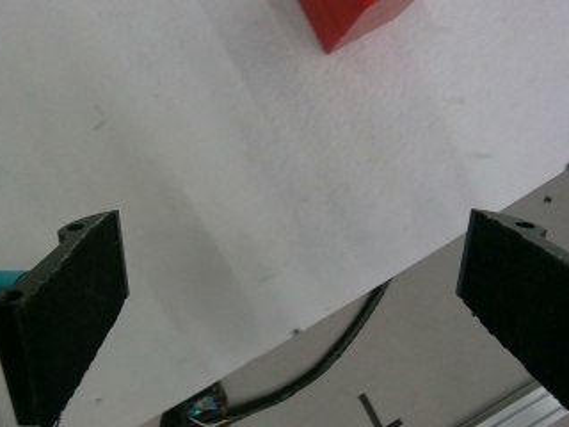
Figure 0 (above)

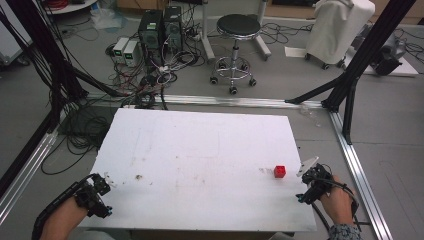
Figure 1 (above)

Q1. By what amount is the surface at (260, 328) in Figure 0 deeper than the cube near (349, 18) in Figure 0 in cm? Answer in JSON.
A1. {"result_cm": 2.2}

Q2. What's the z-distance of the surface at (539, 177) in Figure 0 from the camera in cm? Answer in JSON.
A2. {"result_cm": 16.7}

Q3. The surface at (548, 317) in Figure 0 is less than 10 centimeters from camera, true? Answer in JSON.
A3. {"result": true}

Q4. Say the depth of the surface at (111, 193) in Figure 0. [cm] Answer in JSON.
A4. {"result_cm": 13.4}

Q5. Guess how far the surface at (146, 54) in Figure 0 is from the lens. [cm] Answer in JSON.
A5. {"result_cm": 13.3}

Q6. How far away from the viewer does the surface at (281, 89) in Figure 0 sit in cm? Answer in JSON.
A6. {"result_cm": 14.3}

